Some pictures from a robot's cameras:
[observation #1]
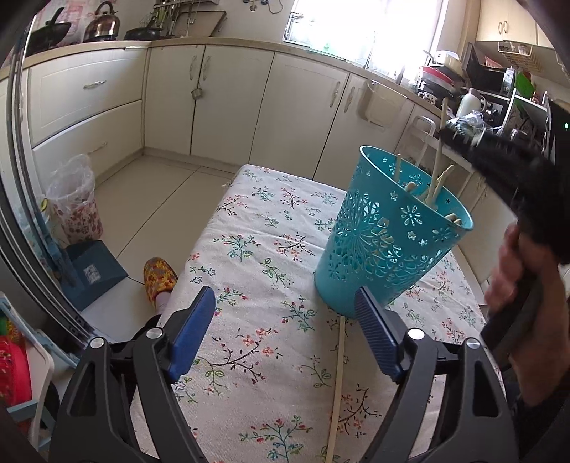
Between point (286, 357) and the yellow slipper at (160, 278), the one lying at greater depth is the yellow slipper at (160, 278).
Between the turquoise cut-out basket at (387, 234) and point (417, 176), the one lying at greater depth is point (417, 176).
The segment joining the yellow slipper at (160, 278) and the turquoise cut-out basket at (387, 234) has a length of 61 centimetres.
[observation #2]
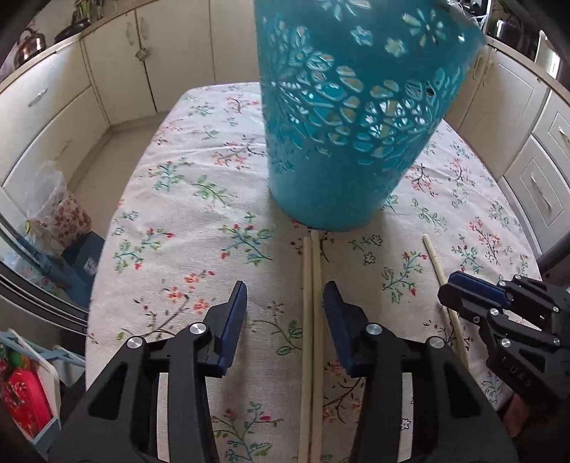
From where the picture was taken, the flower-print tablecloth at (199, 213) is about 16 centimetres away.
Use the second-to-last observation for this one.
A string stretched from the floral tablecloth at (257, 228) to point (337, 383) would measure 22 centimetres.
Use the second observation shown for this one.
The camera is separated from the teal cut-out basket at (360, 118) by 8 centimetres.
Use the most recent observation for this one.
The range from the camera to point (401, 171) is 11 centimetres.
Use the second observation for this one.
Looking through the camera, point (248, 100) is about 27 centimetres away.
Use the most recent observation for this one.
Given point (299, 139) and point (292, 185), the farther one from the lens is point (292, 185).
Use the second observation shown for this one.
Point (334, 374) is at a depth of 11 centimetres.
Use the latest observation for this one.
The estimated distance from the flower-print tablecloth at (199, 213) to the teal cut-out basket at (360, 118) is 13 centimetres.
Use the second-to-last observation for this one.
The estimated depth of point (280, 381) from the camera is 16 centimetres.
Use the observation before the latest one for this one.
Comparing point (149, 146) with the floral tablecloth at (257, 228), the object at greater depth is point (149, 146).
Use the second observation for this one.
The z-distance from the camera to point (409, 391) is 10 centimetres.
